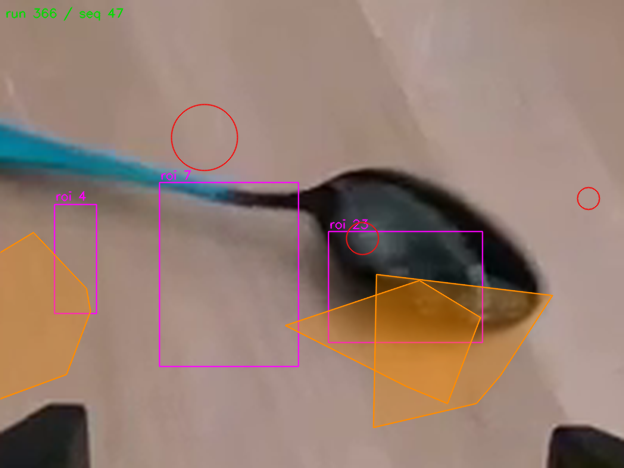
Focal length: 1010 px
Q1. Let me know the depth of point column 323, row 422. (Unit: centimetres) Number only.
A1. 25.7

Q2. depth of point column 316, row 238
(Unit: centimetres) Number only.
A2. 28.9

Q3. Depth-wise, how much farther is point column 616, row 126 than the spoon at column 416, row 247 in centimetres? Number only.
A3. 4.2

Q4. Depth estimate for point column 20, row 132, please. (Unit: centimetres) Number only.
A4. 29.9

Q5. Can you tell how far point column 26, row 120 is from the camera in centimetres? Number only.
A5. 31.5

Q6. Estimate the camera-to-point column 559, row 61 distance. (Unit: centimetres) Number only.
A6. 32.8

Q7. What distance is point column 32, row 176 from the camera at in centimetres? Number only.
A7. 30.3

